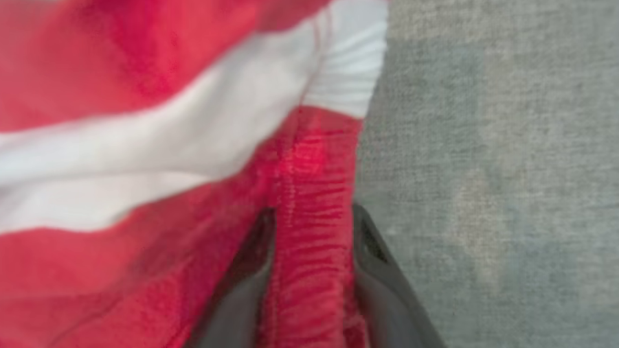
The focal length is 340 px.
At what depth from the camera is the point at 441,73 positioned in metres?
0.093

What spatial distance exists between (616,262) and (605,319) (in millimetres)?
18

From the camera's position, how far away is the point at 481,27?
9.0cm

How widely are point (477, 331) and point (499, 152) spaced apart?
0.055 metres

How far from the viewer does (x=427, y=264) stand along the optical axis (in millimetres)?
101

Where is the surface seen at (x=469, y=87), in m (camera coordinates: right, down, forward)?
(0.043, -0.023, 0.093)

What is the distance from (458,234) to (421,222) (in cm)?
1.1

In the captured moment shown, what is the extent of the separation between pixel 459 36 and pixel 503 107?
0.88 inches

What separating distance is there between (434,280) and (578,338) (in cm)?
4.7

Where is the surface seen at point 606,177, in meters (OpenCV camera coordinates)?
(0.081, 0.001, 0.092)

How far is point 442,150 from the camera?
3.77 inches

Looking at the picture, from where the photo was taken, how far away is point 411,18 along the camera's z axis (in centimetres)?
9.2

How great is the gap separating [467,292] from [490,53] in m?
0.068

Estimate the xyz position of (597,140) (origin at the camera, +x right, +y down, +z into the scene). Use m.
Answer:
(0.077, -0.009, 0.091)

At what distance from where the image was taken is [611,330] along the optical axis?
0.324ft

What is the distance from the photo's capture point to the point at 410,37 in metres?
0.093

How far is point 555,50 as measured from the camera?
89 millimetres

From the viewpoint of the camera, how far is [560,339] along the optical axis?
101 mm
